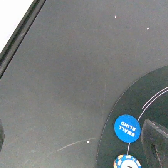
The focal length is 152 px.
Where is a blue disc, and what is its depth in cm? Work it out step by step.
Position in the image: (127, 128)
Opposite edges: (117, 118), (137, 138)
Apparent size = √((137 - 117)² + (138 - 118)²) = 28 px
Real size ≈ 4.9 cm
Distance = focal length × real size / apparent size = 152 × 4.9 / 28 = 26.6 cm
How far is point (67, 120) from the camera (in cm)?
28.0
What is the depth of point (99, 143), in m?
0.266
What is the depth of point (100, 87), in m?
0.308
